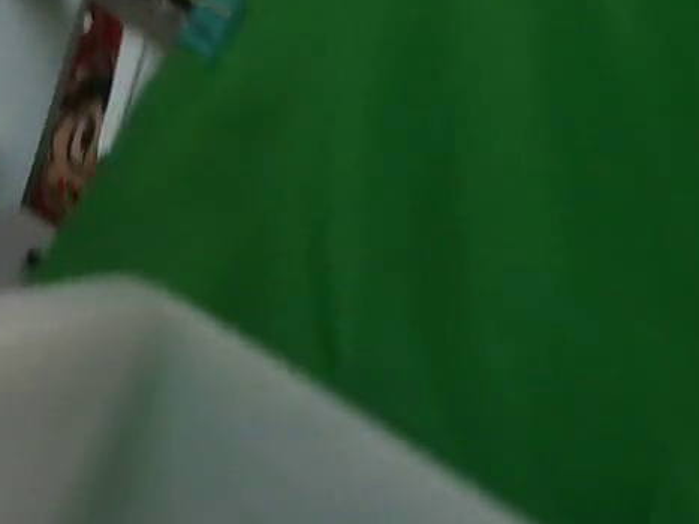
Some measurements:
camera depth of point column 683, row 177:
0.639m
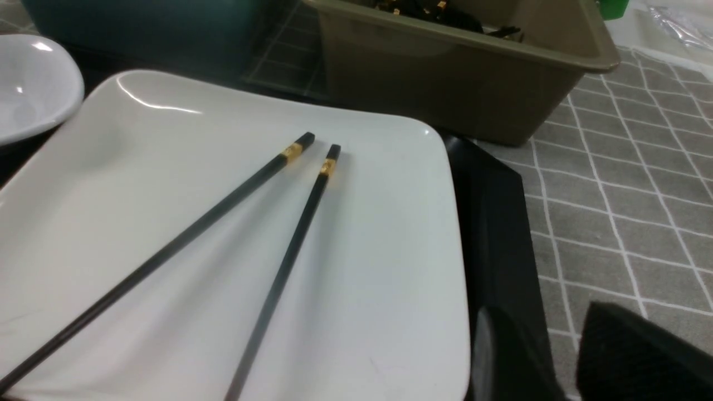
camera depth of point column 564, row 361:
0.259m
